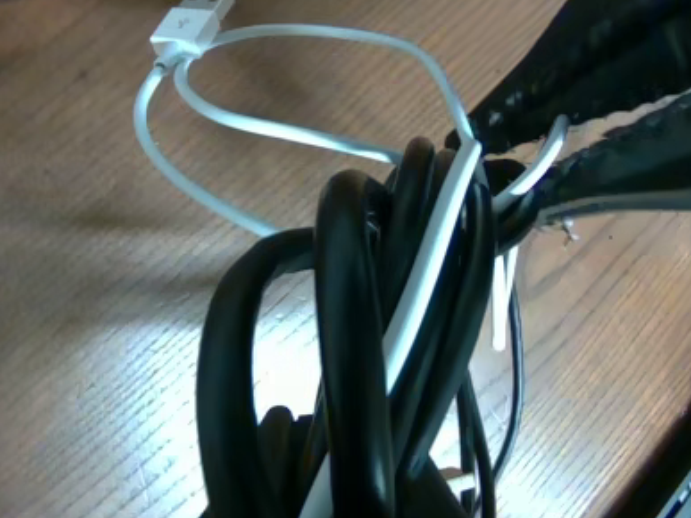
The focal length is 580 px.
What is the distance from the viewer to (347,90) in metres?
0.253

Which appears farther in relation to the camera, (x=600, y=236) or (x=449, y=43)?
(x=600, y=236)

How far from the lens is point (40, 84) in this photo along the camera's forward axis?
204 mm

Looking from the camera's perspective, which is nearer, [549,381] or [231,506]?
[231,506]

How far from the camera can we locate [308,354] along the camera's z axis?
261mm

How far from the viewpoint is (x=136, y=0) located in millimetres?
213

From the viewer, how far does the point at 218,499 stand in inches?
2.53

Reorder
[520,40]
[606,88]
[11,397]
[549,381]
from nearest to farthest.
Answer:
[606,88], [11,397], [520,40], [549,381]

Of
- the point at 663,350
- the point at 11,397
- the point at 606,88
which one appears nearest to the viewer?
the point at 606,88

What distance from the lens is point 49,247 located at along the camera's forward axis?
0.698 ft

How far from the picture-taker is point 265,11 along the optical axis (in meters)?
0.234

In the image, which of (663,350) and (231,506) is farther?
(663,350)

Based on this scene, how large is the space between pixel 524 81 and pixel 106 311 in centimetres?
17.2

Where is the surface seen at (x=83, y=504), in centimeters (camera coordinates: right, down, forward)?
(-10.4, 9.7, 23.0)

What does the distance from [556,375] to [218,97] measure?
0.231 m

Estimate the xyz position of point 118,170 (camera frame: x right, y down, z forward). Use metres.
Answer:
(-0.087, -0.034, 0.219)

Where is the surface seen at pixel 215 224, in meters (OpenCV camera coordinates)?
(-0.053, -0.014, 0.237)

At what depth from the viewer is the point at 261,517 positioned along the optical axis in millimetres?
62

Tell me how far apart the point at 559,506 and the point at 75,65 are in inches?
13.12

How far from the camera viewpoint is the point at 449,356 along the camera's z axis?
9.1 centimetres

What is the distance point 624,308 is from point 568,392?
0.196ft

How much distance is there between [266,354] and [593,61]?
171 mm

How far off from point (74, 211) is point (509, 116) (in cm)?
15.9
